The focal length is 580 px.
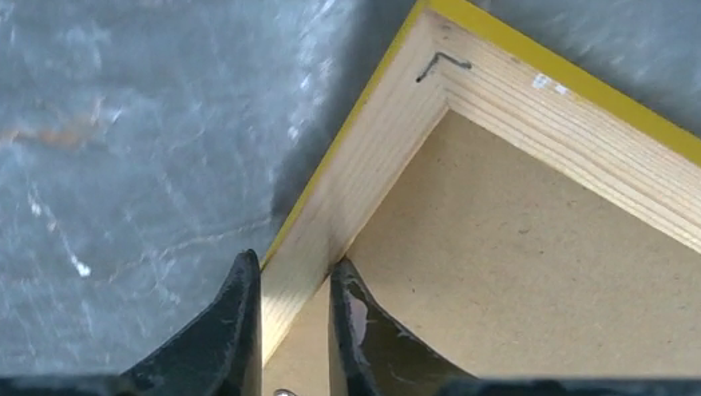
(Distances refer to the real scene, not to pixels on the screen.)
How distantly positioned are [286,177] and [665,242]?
0.091 metres

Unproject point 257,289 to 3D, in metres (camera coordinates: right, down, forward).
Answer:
(-0.019, 0.019, 0.118)

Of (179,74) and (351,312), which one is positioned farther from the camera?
(179,74)

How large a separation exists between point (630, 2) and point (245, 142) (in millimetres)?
91

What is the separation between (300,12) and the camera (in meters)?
0.128

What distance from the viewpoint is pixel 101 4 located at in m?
0.135

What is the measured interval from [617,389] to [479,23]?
3.77 inches

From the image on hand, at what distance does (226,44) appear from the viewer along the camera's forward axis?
0.444 ft

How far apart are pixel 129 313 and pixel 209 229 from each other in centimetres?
5.2

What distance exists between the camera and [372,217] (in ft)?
0.475

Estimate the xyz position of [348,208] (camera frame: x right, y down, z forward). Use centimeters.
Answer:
(-0.1, 0.2, 14.2)

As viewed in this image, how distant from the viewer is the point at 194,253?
17.2 centimetres

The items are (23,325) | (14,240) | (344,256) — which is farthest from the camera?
(23,325)

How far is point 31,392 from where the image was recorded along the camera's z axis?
1.28 inches

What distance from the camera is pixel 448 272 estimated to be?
0.153 metres

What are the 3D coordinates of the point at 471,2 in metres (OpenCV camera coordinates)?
(0.025, -0.041, 0.122)

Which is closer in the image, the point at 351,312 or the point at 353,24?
the point at 351,312

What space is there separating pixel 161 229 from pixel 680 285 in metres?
0.138

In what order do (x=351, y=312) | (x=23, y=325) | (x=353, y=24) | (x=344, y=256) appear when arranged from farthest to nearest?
(x=23, y=325) → (x=344, y=256) → (x=353, y=24) → (x=351, y=312)

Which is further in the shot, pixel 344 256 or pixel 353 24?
pixel 344 256

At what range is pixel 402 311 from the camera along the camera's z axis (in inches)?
6.42

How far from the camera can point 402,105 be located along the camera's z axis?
0.126 metres
